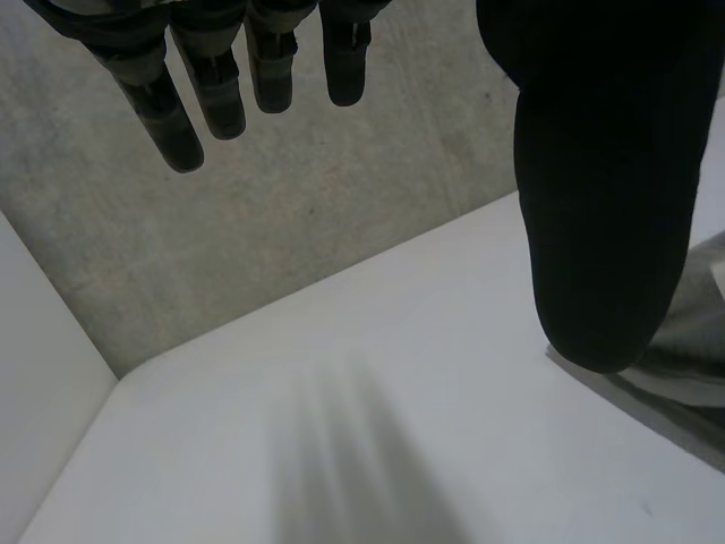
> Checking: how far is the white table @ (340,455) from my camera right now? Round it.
about 31 centimetres
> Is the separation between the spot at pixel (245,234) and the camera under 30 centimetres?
no
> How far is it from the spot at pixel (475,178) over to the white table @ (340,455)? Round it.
about 51 centimetres
